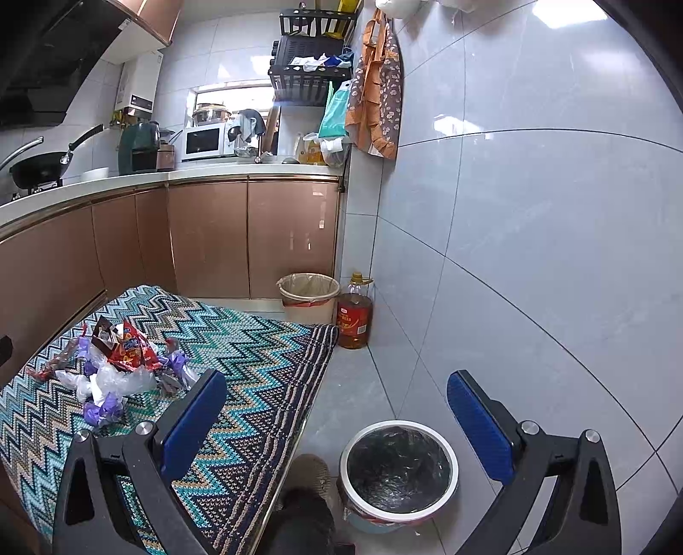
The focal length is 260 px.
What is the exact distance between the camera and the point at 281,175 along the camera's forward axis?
1.13m

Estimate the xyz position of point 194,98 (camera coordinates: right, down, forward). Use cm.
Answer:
(-105.2, -147.4, 130.2)

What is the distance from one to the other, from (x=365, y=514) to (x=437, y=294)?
1.726ft

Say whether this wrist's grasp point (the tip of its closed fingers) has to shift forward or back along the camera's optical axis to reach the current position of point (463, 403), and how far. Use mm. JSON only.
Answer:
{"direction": "back", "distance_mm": 39}

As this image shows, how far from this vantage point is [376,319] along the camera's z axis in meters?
1.13

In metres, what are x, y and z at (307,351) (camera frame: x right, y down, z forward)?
(-0.050, 0.089, 0.430)

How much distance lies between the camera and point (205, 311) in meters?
0.51

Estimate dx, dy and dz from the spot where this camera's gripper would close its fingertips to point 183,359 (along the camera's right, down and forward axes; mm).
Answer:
(-222, 52, 195)

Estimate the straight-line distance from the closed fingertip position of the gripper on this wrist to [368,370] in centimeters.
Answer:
101.6

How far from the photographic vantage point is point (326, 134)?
898 millimetres

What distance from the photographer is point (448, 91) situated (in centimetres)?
46.3

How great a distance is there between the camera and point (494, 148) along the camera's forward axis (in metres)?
0.37

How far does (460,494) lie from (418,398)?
326mm

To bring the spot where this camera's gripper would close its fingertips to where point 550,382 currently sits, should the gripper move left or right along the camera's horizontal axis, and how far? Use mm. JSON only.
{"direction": "right", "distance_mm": 306}

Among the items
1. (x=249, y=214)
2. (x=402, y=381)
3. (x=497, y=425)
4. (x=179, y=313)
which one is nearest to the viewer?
(x=497, y=425)

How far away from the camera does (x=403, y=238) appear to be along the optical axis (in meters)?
0.84

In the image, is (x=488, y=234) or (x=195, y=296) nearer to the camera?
(x=488, y=234)

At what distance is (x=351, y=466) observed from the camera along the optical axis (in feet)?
1.58

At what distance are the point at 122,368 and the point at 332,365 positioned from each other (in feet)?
2.98

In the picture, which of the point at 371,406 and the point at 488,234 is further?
the point at 371,406

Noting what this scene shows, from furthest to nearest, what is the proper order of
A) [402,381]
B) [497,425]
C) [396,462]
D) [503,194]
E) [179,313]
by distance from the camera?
1. [402,381]
2. [396,462]
3. [179,313]
4. [503,194]
5. [497,425]

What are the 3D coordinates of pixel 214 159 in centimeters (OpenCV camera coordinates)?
(-83.8, -94.7, 147.2)

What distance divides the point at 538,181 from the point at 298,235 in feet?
3.69

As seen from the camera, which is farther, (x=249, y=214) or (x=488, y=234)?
(x=249, y=214)

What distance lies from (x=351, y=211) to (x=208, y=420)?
1096 millimetres

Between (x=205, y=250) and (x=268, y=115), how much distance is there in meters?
1.06

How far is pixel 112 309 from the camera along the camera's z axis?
0.47 metres
